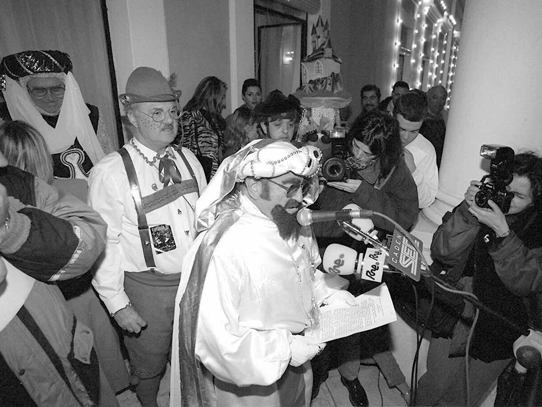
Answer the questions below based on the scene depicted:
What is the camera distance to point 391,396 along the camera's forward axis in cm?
277

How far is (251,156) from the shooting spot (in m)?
1.49

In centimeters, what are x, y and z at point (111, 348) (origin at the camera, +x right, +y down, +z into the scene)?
(-114, 104, 237)

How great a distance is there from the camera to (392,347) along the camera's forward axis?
2828 millimetres

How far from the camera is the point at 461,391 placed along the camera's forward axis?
2.11m

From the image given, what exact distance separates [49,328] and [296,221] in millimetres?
1183

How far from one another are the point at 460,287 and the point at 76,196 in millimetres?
2440

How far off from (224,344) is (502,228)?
146cm

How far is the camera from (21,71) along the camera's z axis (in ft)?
8.50

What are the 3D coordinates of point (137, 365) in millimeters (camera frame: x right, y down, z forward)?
(-900, 1086, 2215)

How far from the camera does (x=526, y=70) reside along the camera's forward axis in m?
1.96

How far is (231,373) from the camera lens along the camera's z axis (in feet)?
4.44

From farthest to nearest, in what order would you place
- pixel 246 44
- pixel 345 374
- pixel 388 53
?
pixel 388 53 > pixel 246 44 > pixel 345 374

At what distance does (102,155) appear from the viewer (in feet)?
9.46

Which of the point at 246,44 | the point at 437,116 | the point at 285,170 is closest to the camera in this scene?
the point at 285,170

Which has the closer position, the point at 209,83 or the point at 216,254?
the point at 216,254

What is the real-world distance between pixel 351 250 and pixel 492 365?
1.35 metres

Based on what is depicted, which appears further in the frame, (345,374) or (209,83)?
(209,83)

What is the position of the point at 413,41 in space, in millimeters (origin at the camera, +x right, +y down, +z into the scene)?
(5692, -6466, 13180)

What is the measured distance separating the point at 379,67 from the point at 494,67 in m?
8.38

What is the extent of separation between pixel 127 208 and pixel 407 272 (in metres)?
1.59

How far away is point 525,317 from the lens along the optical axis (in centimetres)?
181

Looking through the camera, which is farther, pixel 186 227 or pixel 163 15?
pixel 163 15
